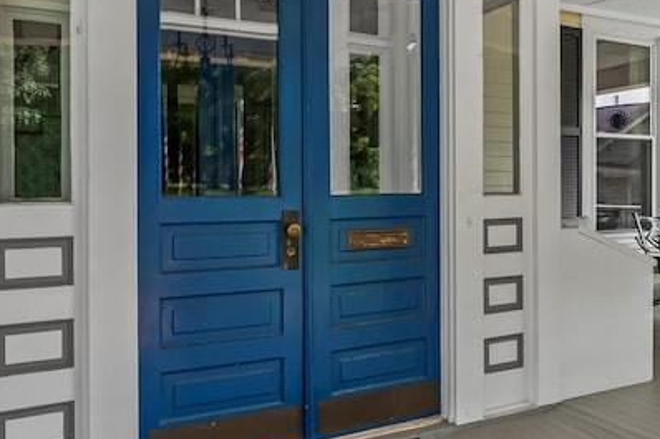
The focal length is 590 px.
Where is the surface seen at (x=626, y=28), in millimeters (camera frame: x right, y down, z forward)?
(3207, -2066, 6200)

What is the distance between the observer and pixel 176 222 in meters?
2.66

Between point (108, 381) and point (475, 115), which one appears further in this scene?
point (475, 115)

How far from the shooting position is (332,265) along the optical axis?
119 inches

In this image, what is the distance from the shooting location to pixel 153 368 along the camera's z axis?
104 inches

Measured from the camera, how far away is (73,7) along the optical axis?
2.39 meters

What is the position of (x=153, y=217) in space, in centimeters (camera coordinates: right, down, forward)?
(-77, -1, 261)

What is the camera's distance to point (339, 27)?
3.01 metres

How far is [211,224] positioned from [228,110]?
55cm

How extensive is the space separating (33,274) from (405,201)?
71.0 inches

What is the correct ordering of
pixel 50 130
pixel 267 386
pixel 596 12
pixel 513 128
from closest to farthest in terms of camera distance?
pixel 50 130, pixel 267 386, pixel 513 128, pixel 596 12

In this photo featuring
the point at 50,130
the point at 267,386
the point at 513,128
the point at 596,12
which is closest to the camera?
the point at 50,130

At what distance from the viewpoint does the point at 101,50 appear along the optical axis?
240 centimetres

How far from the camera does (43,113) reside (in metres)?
2.43

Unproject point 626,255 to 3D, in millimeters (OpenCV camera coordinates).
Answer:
(1910, 231, 3807)

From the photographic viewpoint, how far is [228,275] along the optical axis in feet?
9.11

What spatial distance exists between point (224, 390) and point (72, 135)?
1330mm

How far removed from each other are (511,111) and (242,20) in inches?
65.2

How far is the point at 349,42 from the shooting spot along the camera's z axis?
3.05 m

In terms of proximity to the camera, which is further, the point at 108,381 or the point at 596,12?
the point at 596,12

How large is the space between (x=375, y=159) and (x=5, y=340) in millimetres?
1881

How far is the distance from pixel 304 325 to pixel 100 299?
3.20ft

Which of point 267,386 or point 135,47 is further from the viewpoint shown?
point 267,386
